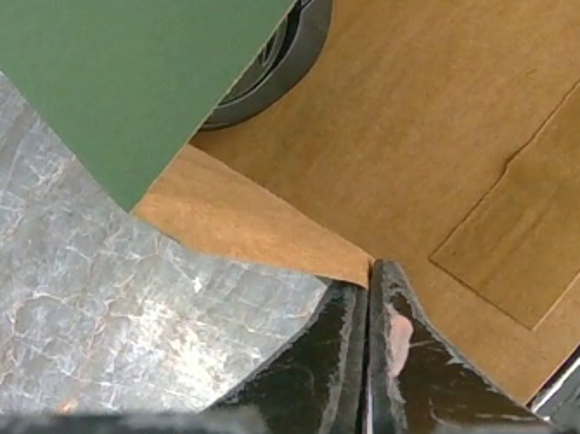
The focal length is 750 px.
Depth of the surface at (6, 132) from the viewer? 37.2 cm
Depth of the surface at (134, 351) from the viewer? 37.4 cm
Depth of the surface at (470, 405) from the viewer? 7.7 cm
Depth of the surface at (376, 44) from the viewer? 26.0 cm
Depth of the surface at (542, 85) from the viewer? 21.3 cm
